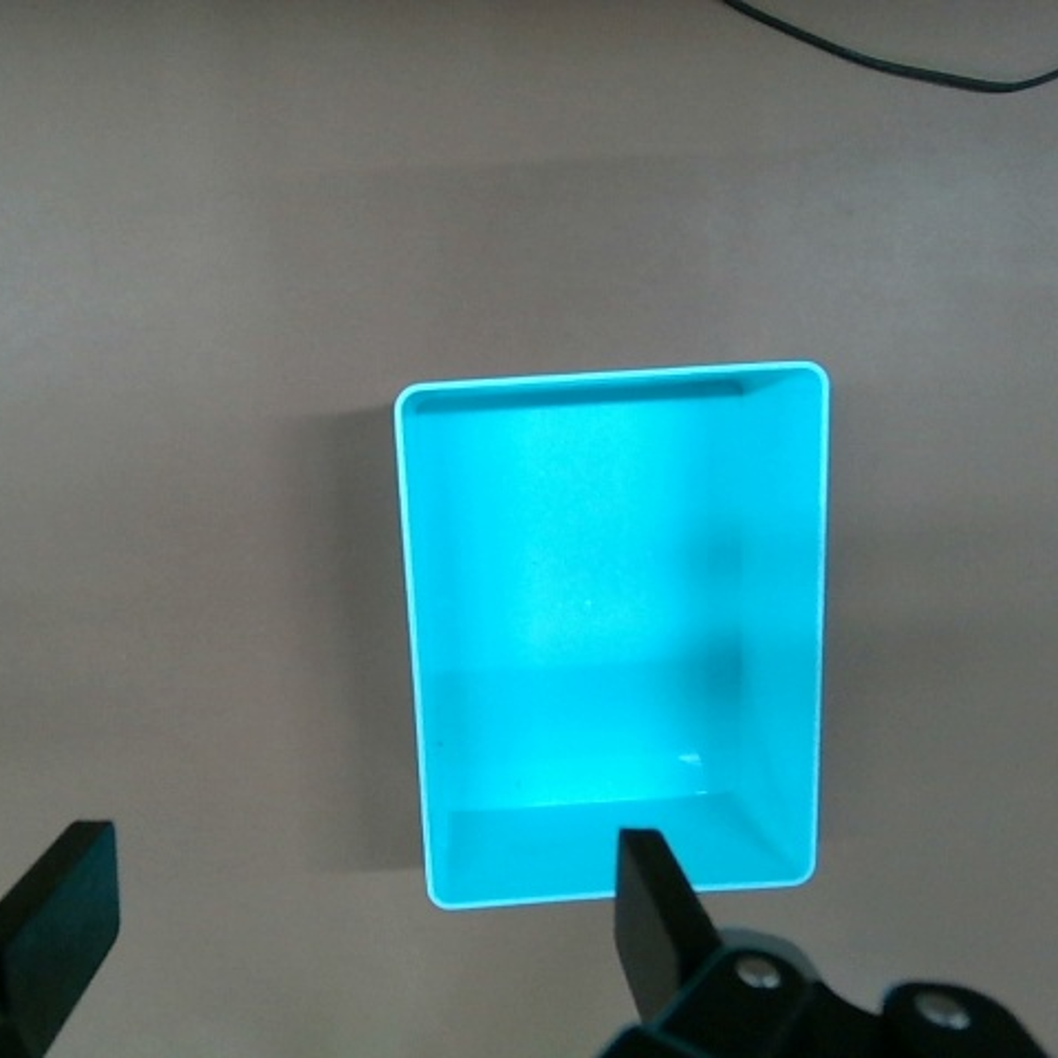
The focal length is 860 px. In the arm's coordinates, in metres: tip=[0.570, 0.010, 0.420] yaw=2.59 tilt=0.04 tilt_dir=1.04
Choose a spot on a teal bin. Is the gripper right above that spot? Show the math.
Teal bin: pixel (613, 530)
Spot straight below the gripper: (404, 553)
Gap right in the image ≈ 0.141 m
Gap up in the image ≈ -0.008 m, ignoring height (the point only appears above the landing spot because of the viewpoint)
Image right, in the arm's axes = (cos(yaw), sin(yaw)) = (cos(2.59), sin(2.59)) = (-0.852, 0.524)
Image up, in the arm's axes = (-sin(yaw), cos(yaw)) = (-0.524, -0.852)
Move = gap right × image right + gap up × image up = 0.141 × (-0.852, 0.524) + (-0.008) × (-0.524, -0.852) = (-0.116, 0.081) m
New position = tip + move = (0.570, 0.010) + (-0.116, 0.081) = (0.454, 0.091) m
Distance to move = √((-0.116)² + 0.081²) = 0.141 m
Lined up (within 0.02 m)? 0.141 ≥ 0.02, so no
